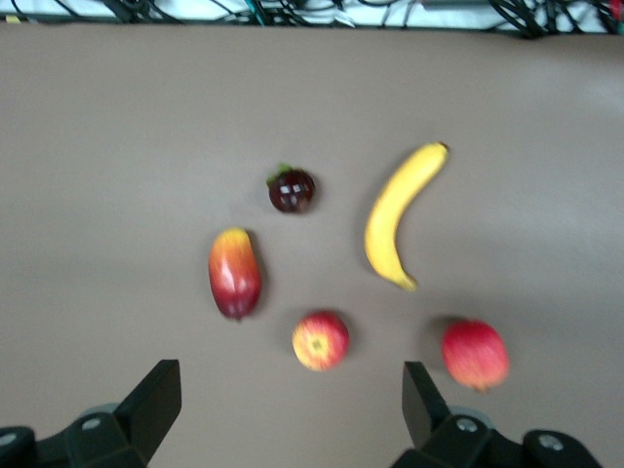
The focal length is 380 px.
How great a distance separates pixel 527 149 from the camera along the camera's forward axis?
48.3 cm

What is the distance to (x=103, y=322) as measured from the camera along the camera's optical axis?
56.9cm

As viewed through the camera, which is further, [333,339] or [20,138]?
[20,138]

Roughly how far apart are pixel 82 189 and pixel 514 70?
0.626 m

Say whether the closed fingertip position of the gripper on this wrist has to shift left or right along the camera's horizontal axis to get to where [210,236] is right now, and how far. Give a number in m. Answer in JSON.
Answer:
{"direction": "left", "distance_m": 0.140}

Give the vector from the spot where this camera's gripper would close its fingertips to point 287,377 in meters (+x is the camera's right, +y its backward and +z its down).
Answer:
(-0.030, -0.375, 0.137)

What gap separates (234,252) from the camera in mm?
489

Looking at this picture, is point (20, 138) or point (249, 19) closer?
point (249, 19)

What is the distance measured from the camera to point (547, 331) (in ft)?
1.613

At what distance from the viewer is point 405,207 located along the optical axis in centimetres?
50.6

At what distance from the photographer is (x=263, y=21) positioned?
1.695 ft

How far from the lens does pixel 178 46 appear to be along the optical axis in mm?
533

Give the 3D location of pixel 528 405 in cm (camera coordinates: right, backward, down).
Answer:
(28.5, -49.9, 22.2)

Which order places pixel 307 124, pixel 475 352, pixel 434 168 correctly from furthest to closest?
pixel 307 124
pixel 434 168
pixel 475 352

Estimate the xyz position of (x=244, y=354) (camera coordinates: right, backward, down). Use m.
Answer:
(-0.102, -0.545, 0.168)

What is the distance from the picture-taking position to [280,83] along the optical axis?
51.8 centimetres

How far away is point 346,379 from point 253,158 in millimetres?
336

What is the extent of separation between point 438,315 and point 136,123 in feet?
1.663

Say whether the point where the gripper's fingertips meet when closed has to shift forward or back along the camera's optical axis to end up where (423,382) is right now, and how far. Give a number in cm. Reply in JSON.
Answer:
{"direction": "back", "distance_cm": 3.5}

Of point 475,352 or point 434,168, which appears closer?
point 475,352

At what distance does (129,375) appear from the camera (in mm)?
569

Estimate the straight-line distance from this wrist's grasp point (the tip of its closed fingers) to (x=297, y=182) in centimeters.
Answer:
33.7

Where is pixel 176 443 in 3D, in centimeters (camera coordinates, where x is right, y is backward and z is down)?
(-20.8, -56.5, 30.9)

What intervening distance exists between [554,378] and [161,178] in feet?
1.984

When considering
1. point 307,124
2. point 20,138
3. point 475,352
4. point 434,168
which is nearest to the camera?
point 475,352

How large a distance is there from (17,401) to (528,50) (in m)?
0.902

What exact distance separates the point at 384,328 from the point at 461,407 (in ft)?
0.486
